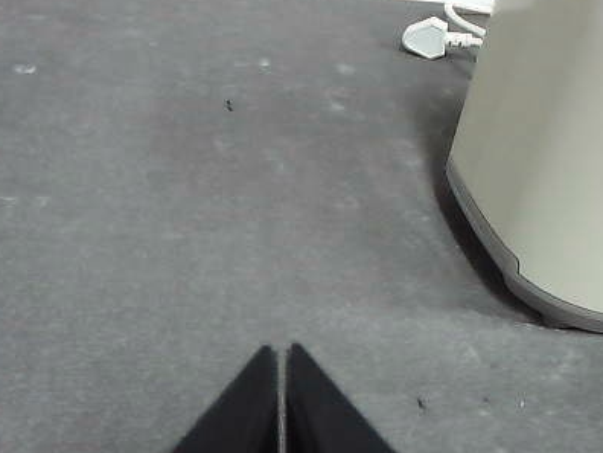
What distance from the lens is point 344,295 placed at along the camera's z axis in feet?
1.07

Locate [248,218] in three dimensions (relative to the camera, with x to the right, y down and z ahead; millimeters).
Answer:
(-28, -4, 366)

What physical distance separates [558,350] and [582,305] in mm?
25

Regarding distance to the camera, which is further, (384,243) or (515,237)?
(384,243)

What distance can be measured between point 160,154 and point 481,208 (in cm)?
18.8

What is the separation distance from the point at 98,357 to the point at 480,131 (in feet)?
0.69

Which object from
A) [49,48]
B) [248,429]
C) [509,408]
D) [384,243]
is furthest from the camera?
[49,48]

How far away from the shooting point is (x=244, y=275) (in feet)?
1.08

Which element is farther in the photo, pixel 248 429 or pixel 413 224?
pixel 413 224

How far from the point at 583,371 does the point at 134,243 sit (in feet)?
0.70

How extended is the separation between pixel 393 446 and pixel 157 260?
13.9cm

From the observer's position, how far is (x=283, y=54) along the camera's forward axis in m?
0.56

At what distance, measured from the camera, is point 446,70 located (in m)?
0.58

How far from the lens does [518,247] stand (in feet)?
1.04

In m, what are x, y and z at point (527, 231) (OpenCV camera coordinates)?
(0.100, 0.002, 0.309)

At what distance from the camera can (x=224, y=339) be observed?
29.3cm

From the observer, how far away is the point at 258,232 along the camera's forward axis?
35.9 centimetres

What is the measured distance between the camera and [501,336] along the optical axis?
1.045ft

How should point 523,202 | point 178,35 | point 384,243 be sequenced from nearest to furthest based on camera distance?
point 523,202, point 384,243, point 178,35

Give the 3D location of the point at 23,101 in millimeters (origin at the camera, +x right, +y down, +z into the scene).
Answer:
(-178, -80, 438)

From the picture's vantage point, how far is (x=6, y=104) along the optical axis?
1.419 feet

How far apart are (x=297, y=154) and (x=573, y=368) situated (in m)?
0.20

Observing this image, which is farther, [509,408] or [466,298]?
[466,298]
